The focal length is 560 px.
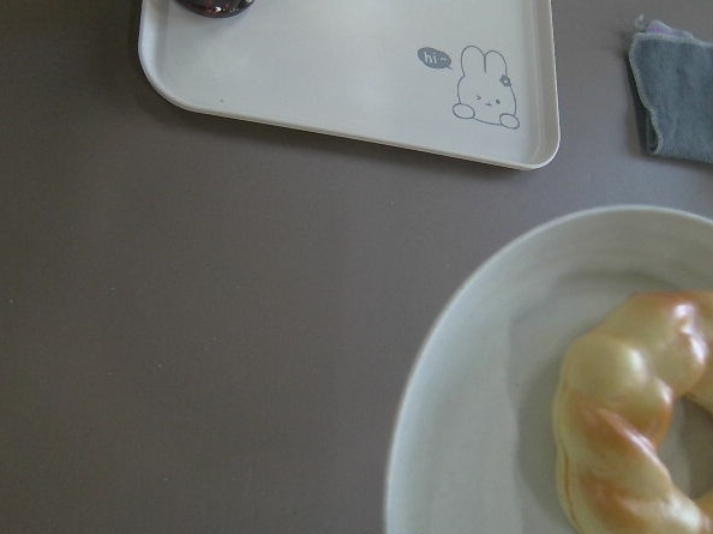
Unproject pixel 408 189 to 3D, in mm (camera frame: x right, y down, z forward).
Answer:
(36, -54, 387)

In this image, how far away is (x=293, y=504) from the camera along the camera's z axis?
1.042ft

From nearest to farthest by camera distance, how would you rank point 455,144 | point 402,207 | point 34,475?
point 34,475 → point 402,207 → point 455,144

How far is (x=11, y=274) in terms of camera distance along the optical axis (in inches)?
11.19

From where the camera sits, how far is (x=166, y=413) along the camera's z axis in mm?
300

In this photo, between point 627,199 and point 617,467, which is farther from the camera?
point 627,199

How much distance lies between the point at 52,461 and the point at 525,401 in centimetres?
23.3

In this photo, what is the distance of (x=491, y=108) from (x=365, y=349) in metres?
0.212

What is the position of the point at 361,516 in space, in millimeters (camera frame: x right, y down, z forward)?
(3, 149, 332)

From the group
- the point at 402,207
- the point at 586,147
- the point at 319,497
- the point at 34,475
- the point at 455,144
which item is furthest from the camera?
the point at 586,147

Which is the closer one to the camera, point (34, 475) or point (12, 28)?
point (34, 475)

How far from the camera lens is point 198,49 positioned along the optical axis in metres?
0.344

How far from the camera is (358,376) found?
1.139 feet

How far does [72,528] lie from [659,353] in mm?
276

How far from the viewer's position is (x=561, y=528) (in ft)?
0.587

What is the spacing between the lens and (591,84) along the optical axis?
477mm

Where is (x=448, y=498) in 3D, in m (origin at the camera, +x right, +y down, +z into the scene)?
(0.028, 0.070, 0.170)

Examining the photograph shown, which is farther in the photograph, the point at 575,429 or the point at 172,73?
the point at 172,73

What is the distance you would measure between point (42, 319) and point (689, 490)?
296 millimetres

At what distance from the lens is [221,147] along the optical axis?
0.340 meters

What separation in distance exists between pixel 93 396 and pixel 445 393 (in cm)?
20.3

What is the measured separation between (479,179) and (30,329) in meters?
0.303

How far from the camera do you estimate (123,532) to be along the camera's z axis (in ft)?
0.924
